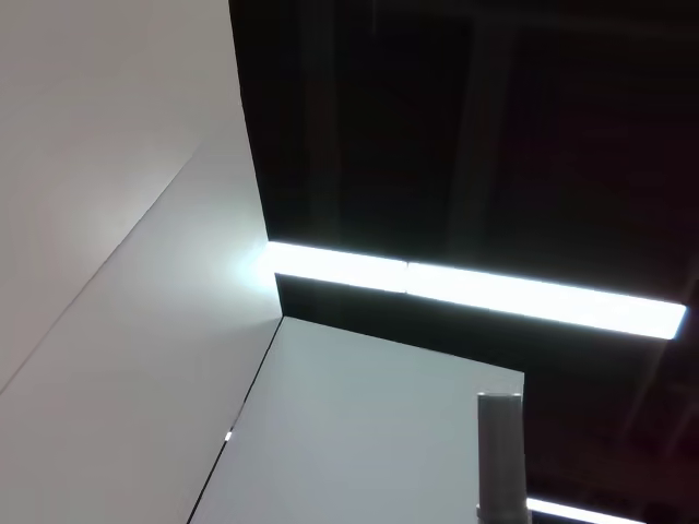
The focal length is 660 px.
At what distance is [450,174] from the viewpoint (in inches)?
123.34

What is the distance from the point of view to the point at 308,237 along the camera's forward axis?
379.3cm

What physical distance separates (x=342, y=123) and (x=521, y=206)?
36.53 inches

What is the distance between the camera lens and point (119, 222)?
632 mm

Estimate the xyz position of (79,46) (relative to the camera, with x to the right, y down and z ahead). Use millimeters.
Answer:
(-210, -175, 538)

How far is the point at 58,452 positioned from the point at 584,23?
2.414 m

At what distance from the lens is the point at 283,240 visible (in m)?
3.912

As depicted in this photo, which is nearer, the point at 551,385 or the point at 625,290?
the point at 625,290

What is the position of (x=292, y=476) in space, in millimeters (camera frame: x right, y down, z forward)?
(-68, 290, 915)

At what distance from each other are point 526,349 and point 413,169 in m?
1.257

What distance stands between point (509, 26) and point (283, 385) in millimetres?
2004

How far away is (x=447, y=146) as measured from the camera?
303.5 cm

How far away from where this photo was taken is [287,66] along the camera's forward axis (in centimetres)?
302.8

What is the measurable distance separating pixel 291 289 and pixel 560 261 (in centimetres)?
160.8

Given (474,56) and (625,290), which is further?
(625,290)

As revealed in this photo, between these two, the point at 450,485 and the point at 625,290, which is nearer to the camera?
the point at 450,485

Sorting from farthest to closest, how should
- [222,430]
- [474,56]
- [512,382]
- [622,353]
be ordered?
[622,353]
[474,56]
[512,382]
[222,430]

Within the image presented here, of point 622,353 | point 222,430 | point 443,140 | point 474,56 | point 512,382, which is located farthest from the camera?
point 622,353

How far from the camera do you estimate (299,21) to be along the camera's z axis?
9.321ft

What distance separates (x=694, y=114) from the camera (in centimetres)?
254.9

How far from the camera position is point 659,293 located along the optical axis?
3.176 meters

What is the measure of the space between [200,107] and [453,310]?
120.07 inches

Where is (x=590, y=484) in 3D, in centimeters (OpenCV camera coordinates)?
(159.4, 141.1, 431.4)
